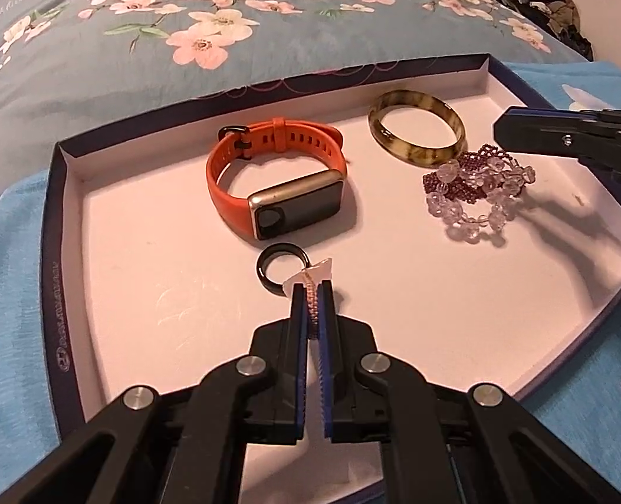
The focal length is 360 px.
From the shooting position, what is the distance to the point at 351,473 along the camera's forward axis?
114mm

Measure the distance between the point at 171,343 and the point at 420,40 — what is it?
1.651 feet

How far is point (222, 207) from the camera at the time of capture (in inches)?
6.13

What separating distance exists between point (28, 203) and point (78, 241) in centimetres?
5.4

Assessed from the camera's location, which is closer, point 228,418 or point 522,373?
point 228,418

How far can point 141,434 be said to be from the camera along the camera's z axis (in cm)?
6.1

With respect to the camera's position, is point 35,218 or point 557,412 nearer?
point 557,412

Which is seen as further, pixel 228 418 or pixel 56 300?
pixel 56 300

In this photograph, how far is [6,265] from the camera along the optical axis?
140 mm

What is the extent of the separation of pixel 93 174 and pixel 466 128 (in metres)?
0.231

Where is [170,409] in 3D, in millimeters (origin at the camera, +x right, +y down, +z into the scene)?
(-32, 38, 75)

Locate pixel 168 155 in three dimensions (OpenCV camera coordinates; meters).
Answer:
(-0.077, -0.051, 0.181)

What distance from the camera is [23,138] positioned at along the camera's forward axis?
0.268m

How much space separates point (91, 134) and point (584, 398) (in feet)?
0.914

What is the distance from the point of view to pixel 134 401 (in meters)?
0.069

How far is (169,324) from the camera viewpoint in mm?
140

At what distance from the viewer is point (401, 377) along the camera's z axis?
0.080m

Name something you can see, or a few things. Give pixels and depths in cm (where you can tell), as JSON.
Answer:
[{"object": "tray", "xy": [164, 233], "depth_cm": 16.1}, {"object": "black ring", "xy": [280, 269]}]
